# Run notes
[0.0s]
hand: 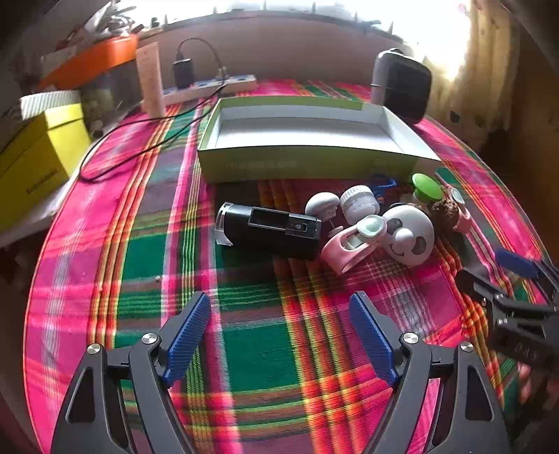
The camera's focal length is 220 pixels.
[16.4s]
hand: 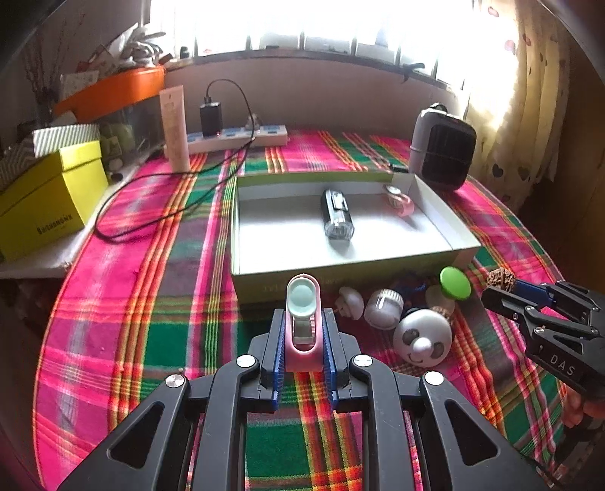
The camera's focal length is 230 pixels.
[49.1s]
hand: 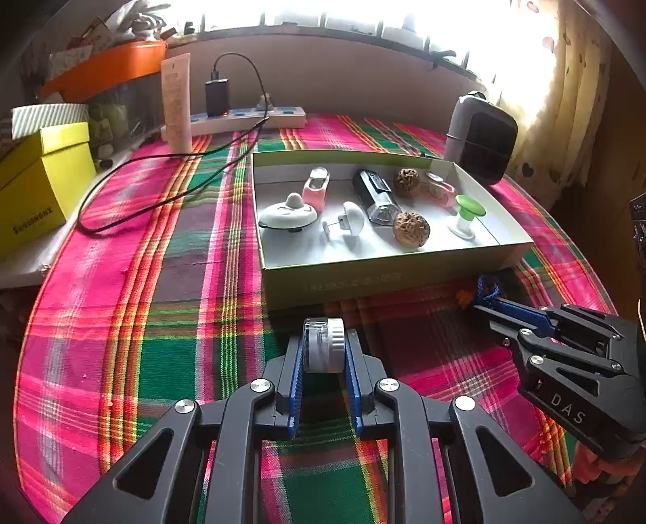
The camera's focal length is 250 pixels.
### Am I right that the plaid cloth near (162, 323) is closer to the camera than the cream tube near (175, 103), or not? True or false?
true

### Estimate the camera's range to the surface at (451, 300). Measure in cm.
16.2 cm

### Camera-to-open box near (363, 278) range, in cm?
13.7 cm

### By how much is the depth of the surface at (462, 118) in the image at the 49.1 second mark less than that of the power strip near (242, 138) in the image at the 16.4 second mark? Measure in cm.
14.0 cm

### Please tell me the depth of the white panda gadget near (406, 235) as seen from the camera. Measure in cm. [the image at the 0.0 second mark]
12.6 cm

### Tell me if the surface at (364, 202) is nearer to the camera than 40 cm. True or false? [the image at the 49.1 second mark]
true

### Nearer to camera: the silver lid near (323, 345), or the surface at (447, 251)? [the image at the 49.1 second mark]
the silver lid near (323, 345)

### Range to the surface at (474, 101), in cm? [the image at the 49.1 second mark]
23.2 cm

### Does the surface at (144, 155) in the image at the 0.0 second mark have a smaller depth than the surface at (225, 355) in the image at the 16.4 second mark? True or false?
false

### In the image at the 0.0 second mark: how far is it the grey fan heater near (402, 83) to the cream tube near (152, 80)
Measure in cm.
41.2 cm

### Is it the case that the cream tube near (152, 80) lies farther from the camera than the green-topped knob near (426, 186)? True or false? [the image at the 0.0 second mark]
true

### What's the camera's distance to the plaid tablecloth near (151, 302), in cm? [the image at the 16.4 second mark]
16.7 cm

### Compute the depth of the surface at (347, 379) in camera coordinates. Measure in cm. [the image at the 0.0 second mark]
9.4 cm

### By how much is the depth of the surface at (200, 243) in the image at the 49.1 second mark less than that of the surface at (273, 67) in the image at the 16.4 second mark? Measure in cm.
27.2 cm

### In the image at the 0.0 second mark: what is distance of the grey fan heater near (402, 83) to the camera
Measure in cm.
24.9 cm

